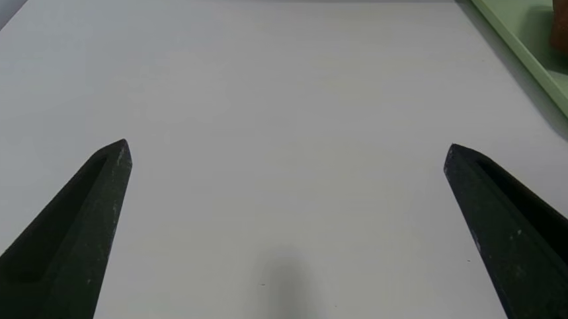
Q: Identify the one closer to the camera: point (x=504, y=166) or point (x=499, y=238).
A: point (x=499, y=238)
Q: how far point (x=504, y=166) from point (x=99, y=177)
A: 23.4 cm
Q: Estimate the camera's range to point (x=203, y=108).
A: 28.4 cm
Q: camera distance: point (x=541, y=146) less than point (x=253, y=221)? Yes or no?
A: no
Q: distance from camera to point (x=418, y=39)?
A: 36.2 cm
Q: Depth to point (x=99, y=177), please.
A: 9.7 cm
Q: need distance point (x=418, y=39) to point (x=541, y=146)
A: 13.7 cm
